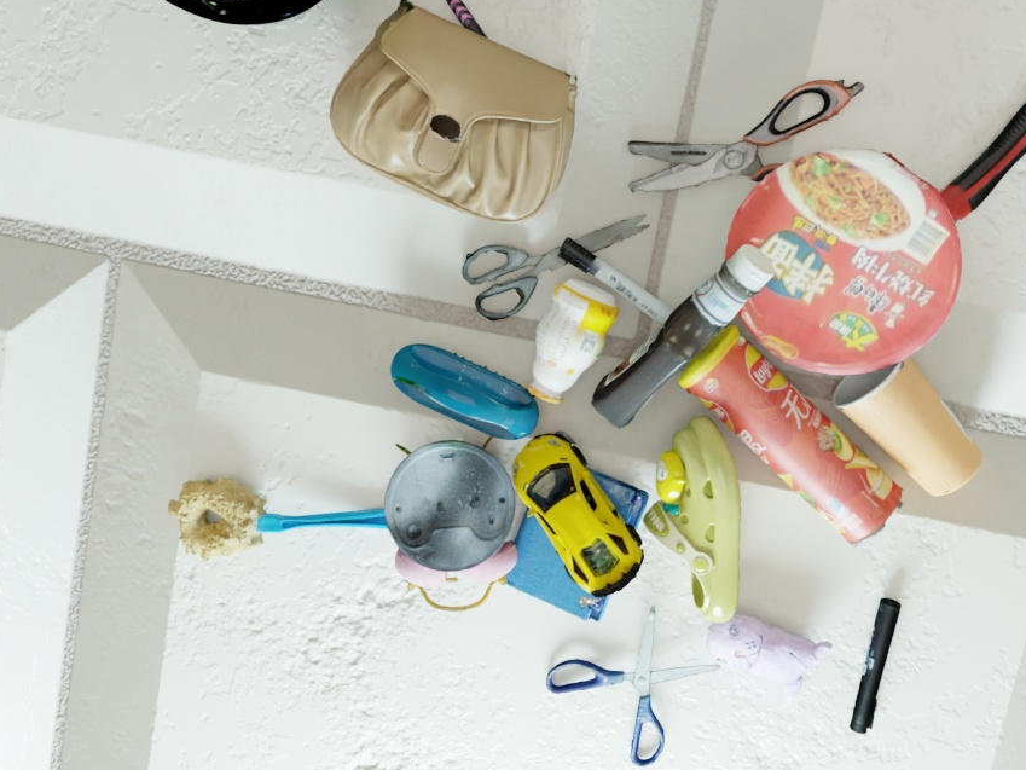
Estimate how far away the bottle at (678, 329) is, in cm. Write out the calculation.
Edges: (601, 416), (763, 254)
Physical size across the view ≈ 19.6 cm
Size in pixels = √((763 − 601)² + (416 − 254)²) = 229 px
Focal length ≈ 1110 px
Depth = focal length × physical size / size in pixels = 1110 × 19.6 / 229 = 95.0 cm
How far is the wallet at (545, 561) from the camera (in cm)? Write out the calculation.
Edges: (598, 472), (548, 604)
Physical size across the view ≈ 13.1 cm
Size in pixels = √((598 − 548)² + (604 − 472)²) = 141 px
Depth = focal length × physical size / size in pixels = 1110 × 13.1 / 141 = 103.1 cm
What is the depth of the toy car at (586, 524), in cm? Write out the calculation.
Edges: (525, 443), (625, 586)
Physical size across the view ≈ 15.5 cm
Size in pixels = √((625 − 525)² + (586 − 443)²) = 174 px
Depth = focal length × physical size / size in pixels = 1110 × 15.5 / 174 = 98.9 cm
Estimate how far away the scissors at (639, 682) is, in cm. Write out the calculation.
Edges: (555, 664), (660, 755)
Physical size across the view ≈ 13.1 cm
Size in pixels = √((660 − 555)² + (755 − 664)²) = 139 px
Depth = focal length × physical size / size in pixels = 1110 × 13.1 / 139 = 104.6 cm
